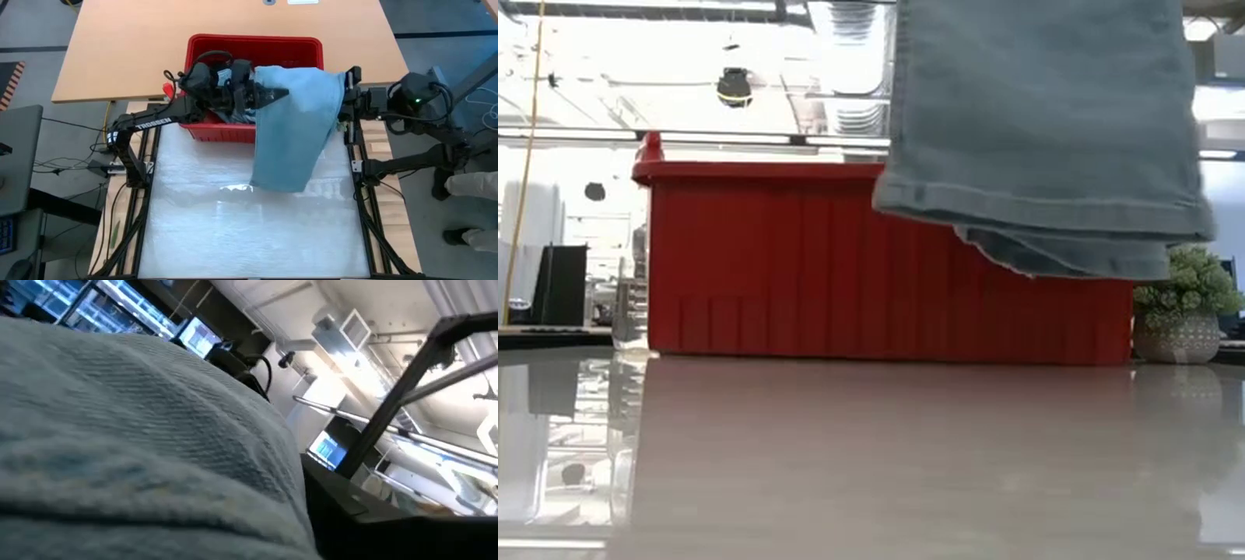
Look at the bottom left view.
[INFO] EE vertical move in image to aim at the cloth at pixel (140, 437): up
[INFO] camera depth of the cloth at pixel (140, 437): 6 cm
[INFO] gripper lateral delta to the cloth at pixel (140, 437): left: 3 cm
